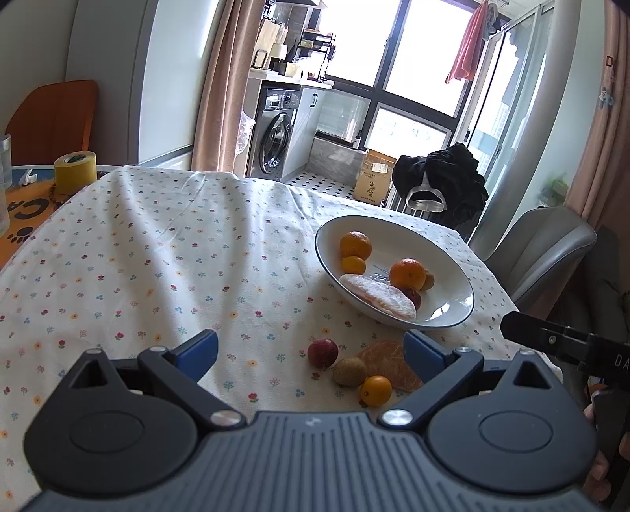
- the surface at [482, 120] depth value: 1.73 meters
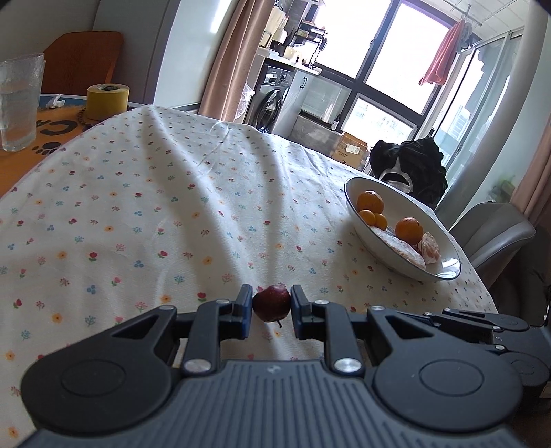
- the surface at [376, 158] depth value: 1.19 meters
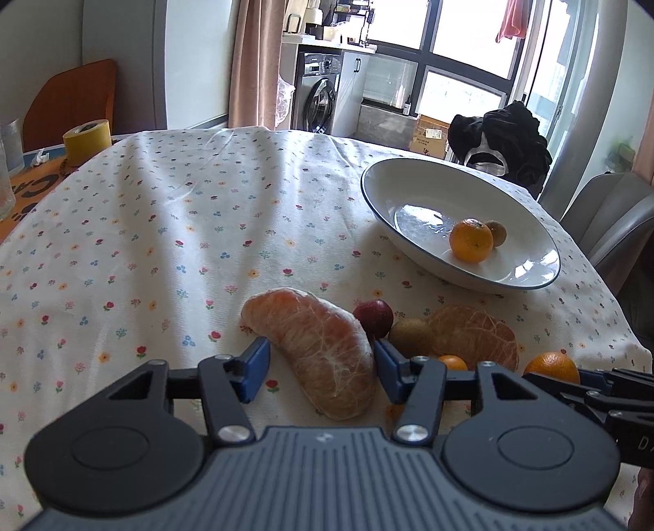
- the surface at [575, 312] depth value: 0.23 meters
